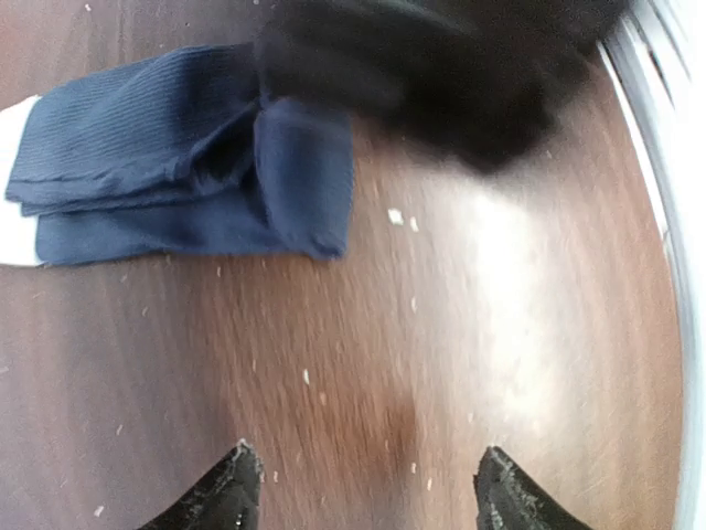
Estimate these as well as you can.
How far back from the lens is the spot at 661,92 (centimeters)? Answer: approx. 14 cm
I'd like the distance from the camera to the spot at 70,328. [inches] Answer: approx. 5 in
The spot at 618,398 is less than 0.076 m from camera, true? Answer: no
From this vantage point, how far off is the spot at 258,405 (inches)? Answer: approx. 5 in
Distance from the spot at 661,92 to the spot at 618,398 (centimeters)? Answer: approx. 16 cm
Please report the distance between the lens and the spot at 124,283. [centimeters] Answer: approx. 13 cm
